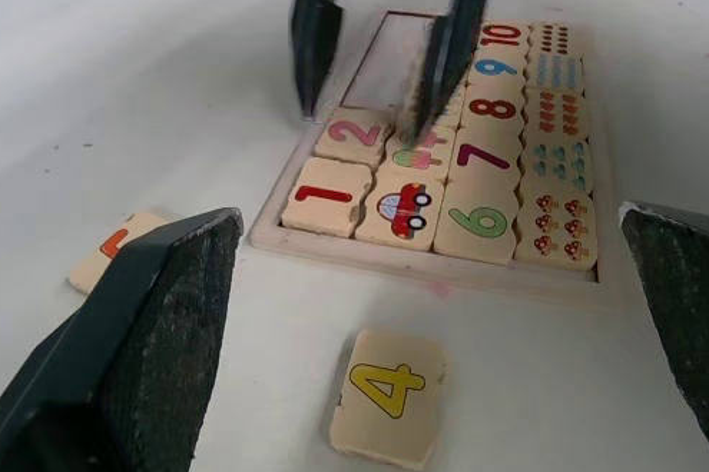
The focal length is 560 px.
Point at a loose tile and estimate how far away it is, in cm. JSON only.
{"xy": [390, 392], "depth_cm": 15.5}
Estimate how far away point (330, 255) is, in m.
0.195
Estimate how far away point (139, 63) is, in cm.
29.2
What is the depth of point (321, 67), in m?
0.241
